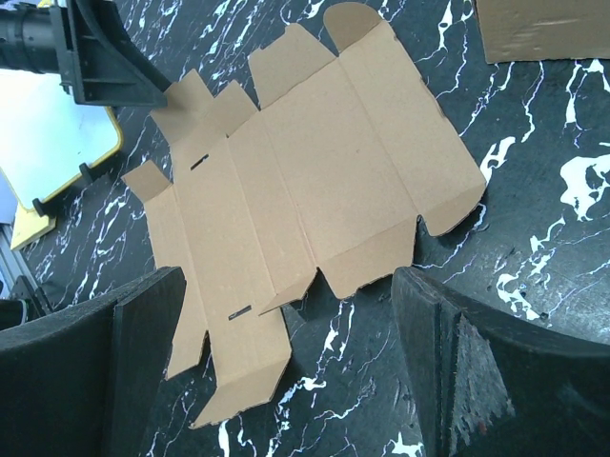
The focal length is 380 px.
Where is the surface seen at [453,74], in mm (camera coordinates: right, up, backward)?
(113, 121, -285)

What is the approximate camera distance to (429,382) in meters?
0.109

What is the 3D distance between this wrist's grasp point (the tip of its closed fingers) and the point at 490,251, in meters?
0.157

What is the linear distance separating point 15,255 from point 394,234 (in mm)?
758

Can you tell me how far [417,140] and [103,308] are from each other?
10.00 inches

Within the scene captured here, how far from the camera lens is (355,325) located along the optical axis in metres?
0.282

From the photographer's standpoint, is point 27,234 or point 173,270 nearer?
point 173,270

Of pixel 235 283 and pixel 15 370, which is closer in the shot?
pixel 15 370

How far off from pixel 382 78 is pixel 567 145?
0.153 metres

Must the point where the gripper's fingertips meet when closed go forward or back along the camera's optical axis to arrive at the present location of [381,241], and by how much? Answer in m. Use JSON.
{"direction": "forward", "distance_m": 0.136}

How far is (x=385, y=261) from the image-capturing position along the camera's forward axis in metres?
0.266

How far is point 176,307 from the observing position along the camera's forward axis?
0.452 ft

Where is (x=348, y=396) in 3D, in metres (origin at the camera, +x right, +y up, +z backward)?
(0.031, -0.120, -0.273)

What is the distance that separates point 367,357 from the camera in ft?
0.890

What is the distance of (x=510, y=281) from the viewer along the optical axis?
23.1 centimetres

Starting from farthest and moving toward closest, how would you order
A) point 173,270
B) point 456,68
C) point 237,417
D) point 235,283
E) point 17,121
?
point 17,121 → point 235,283 → point 237,417 → point 456,68 → point 173,270

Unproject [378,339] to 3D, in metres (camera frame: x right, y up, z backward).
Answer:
(0.053, -0.077, -0.270)

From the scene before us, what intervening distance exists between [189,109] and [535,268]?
0.392 m

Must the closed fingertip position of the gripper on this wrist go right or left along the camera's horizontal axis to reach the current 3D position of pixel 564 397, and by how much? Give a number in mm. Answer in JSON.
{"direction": "right", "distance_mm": 47}

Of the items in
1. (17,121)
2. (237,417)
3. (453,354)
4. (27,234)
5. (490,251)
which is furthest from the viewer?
(27,234)

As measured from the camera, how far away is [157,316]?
119mm

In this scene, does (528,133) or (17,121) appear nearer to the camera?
(528,133)

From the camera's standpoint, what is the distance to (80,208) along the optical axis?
597 millimetres

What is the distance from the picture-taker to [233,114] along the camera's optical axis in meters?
0.422

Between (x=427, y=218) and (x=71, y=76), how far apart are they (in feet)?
1.196

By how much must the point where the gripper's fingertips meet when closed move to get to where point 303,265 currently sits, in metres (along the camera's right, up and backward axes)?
(0.006, -0.012, -0.173)
